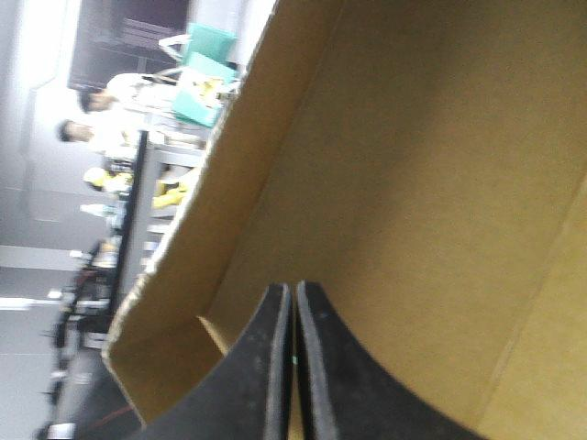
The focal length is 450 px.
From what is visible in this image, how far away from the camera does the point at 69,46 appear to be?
389.0 centimetres

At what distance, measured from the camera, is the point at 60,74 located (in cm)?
384.2

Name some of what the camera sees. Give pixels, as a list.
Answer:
- back wall (413,165)

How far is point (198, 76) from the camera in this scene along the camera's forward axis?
10.525 feet

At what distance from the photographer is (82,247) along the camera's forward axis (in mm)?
3794

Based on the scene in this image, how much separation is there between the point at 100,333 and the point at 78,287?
18.9 cm

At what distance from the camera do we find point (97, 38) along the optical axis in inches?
159.94

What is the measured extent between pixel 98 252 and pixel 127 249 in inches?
20.68

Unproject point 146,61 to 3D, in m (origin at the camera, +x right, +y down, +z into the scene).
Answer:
(-1.293, -1.224, 4.111)

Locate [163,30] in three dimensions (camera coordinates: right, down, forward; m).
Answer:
(-1.143, -1.514, 4.138)

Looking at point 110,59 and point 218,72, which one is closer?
point 218,72

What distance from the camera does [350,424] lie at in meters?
0.060

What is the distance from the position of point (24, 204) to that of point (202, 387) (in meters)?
4.214

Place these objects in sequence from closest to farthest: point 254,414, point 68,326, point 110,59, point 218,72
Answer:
point 254,414, point 68,326, point 218,72, point 110,59

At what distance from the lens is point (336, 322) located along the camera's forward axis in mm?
94

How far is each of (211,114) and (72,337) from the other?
2027 mm

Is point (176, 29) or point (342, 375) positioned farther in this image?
point (176, 29)

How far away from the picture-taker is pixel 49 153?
3760mm
